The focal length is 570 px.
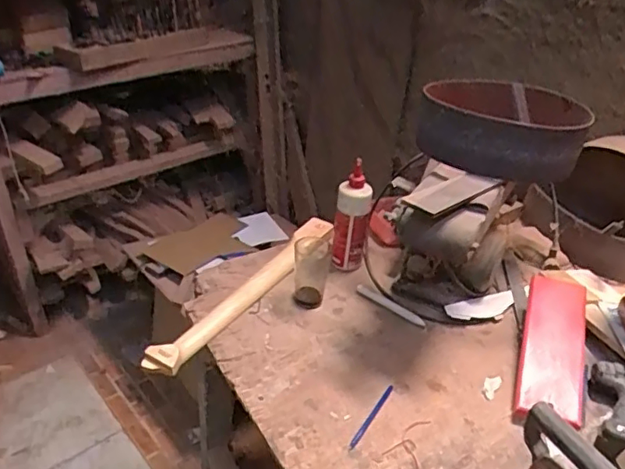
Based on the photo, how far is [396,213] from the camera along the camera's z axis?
905 millimetres

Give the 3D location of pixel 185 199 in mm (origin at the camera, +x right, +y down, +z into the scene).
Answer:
(-500, -139, 2226)

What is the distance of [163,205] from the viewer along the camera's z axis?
7.189 feet

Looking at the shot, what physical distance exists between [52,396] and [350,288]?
1.132 m

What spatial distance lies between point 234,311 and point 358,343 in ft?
0.771

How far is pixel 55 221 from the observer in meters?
1.906

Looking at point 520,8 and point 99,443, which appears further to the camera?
point 99,443

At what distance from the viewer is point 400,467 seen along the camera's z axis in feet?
2.631

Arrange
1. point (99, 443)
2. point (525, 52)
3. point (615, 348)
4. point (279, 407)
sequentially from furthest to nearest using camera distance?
point (99, 443) → point (525, 52) → point (615, 348) → point (279, 407)

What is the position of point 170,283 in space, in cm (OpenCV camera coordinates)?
(-41.9, 14.6, 167.3)

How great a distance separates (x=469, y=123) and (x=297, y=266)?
0.429 m

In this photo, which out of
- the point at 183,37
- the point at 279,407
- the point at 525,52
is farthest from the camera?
the point at 183,37

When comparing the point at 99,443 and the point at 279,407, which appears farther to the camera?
the point at 99,443

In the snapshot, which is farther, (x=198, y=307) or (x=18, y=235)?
(x=18, y=235)

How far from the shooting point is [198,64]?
1.974 meters

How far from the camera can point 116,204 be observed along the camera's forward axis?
2.041 m

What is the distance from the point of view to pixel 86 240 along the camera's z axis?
1841 millimetres

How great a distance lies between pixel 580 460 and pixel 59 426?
4.858 feet

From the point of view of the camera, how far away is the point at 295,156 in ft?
6.964

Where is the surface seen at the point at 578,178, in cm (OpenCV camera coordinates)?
(58.9, -12.5, 125.7)

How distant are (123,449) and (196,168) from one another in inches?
40.46

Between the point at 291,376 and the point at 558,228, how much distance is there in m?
0.651

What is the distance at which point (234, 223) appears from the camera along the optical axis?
1.843 meters
